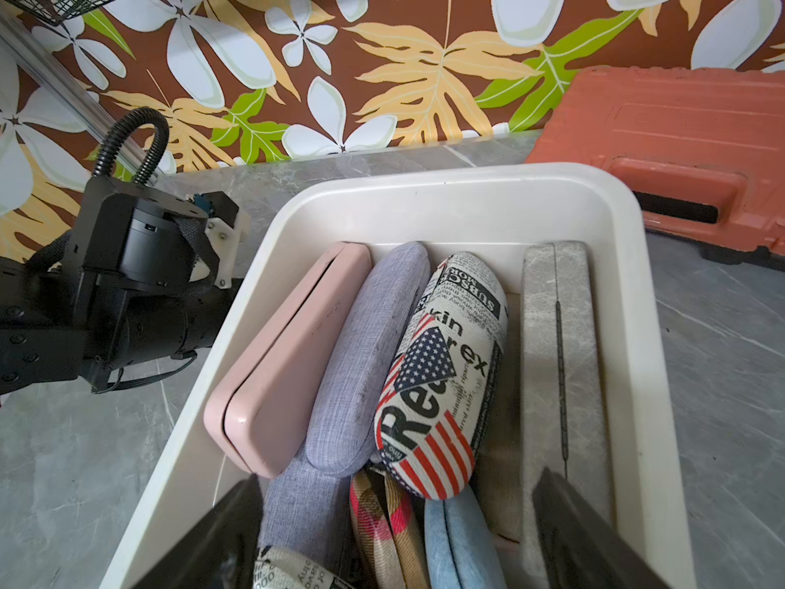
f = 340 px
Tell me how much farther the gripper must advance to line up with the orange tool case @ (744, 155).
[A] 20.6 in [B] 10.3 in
[B] 10.3 in
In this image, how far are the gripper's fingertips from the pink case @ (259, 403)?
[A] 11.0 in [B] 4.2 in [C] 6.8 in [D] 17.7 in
[B] 4.2 in
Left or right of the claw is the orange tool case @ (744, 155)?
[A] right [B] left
[A] right
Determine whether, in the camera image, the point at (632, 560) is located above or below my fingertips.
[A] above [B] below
[B] below
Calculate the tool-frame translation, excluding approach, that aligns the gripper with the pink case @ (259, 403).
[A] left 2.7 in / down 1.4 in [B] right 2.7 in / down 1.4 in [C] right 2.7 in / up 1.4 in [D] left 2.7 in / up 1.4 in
[A] left 2.7 in / down 1.4 in
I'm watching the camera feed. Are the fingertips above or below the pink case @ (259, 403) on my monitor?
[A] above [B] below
[B] below
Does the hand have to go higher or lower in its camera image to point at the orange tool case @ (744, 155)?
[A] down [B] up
[B] up
